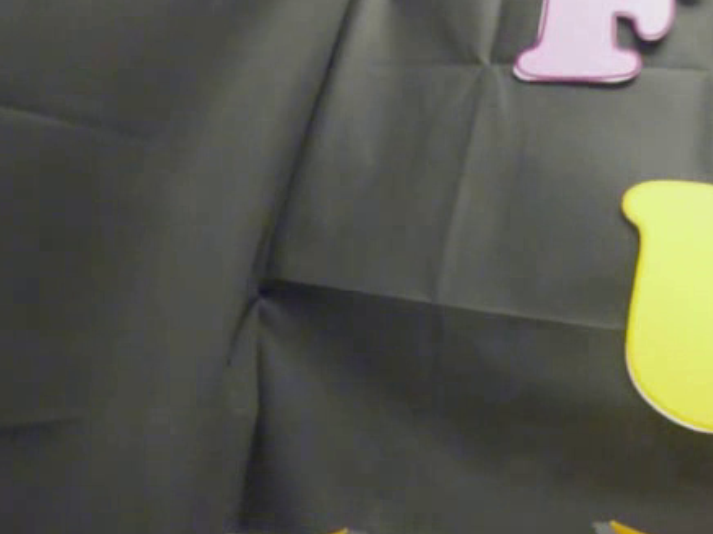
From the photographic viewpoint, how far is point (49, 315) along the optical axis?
1.898 feet

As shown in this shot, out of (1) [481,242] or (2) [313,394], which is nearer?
(1) [481,242]

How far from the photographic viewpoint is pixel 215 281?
0.79m

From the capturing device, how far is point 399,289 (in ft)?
2.46

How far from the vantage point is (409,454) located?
687mm

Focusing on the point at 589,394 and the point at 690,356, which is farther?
the point at 589,394

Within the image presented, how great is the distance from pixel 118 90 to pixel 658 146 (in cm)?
73.9

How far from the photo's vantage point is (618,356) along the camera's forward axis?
570 millimetres

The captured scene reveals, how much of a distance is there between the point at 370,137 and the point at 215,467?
65.5 cm

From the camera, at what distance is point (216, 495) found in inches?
29.35

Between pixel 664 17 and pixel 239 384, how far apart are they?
0.94 m

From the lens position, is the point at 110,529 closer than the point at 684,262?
No

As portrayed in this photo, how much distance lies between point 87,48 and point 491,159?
2.002 feet

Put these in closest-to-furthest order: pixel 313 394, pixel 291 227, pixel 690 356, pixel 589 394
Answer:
pixel 690 356, pixel 589 394, pixel 313 394, pixel 291 227

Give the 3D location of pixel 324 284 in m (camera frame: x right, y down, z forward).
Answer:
(-0.051, 0.031, 0.819)

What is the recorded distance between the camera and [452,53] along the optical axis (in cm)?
83.3

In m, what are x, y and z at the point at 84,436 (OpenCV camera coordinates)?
(-0.378, 0.240, 0.600)

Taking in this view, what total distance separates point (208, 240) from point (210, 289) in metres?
0.08

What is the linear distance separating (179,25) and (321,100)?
0.33 meters

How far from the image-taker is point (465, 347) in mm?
681

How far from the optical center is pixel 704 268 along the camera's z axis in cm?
52.2

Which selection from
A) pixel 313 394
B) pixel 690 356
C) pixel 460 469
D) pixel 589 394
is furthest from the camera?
pixel 313 394

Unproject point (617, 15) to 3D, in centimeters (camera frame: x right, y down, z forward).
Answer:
(38.6, -47.5, 67.6)
